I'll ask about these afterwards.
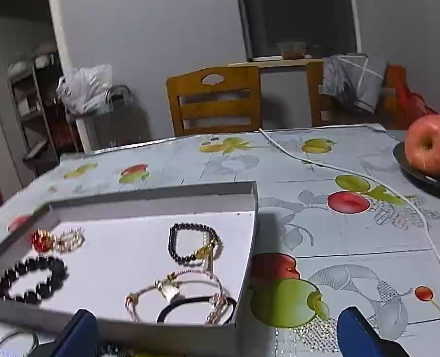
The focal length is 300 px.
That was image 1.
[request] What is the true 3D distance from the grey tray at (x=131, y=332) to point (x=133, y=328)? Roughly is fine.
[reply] 6 mm
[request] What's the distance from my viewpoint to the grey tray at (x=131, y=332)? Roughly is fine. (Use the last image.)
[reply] 163 mm
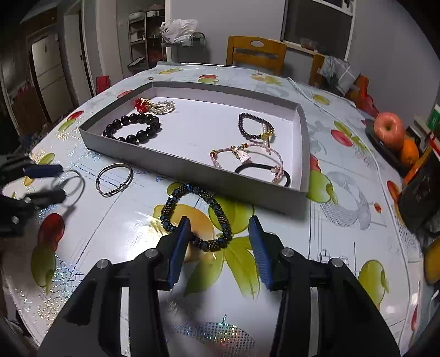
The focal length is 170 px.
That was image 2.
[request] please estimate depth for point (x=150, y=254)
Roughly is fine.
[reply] 74 mm
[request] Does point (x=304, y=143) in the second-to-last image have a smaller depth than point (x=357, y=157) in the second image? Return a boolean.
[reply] false
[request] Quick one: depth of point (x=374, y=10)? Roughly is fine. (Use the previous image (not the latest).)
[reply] 1070 mm
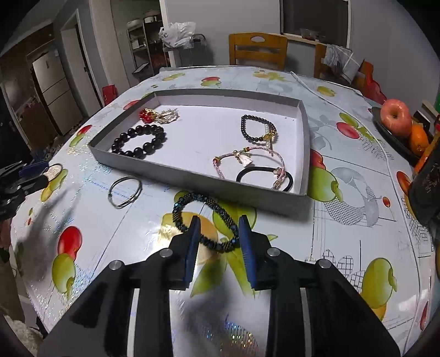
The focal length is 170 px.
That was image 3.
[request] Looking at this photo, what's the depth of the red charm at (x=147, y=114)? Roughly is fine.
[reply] 287 mm
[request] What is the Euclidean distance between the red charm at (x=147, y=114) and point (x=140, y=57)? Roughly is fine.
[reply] 2572 mm
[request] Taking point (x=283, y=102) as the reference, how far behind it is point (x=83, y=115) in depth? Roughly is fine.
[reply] 2123 mm
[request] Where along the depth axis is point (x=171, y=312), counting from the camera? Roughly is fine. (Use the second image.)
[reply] 89 mm
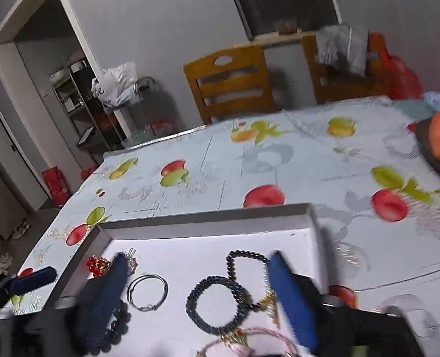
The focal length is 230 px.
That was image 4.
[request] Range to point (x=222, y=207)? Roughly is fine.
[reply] 315 mm
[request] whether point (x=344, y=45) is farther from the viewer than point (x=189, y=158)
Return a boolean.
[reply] true
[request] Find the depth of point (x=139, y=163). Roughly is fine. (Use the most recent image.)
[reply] 522 mm
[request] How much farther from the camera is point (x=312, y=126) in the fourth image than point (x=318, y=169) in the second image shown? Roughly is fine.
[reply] 234 mm
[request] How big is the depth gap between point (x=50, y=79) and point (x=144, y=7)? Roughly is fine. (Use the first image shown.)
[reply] 1014 mm
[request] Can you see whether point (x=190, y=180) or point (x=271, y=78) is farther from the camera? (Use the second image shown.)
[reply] point (x=271, y=78)
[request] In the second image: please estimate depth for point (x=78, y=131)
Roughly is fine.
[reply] 237 mm
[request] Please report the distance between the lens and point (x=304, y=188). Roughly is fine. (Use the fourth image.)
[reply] 296 mm
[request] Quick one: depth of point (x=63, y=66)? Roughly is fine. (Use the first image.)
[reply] 1416 mm
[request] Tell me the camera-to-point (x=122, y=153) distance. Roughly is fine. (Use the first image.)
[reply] 671 mm
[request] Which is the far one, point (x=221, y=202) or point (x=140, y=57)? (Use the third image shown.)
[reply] point (x=140, y=57)
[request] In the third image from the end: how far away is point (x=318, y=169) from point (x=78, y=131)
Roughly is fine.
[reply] 414 mm
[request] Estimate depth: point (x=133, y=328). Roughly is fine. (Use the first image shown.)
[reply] 161 mm
